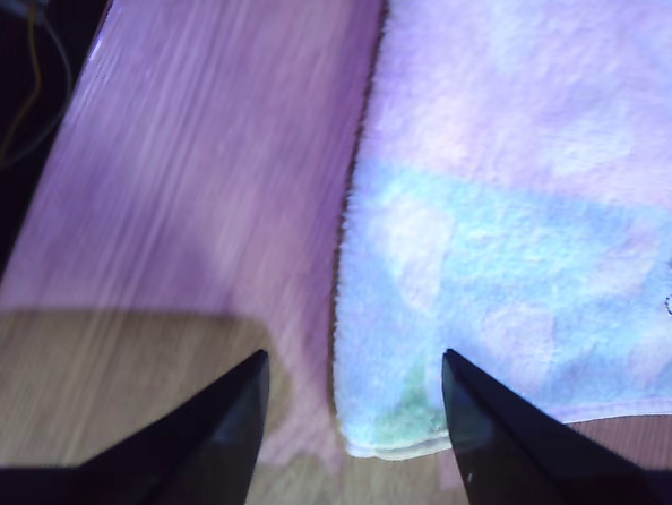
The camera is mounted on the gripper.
1. i need the depth for the surface at 39,206
Roughly 123 mm
2. What's the distance between the surface at 187,429 and the surface at 44,354?
Roughly 58 mm
3. Which of these two is further from the camera: the surface at 187,429, the surface at 195,46?
The surface at 195,46
4. How far off is the surface at 240,258 from whoever took this picture?
Roughly 141 mm
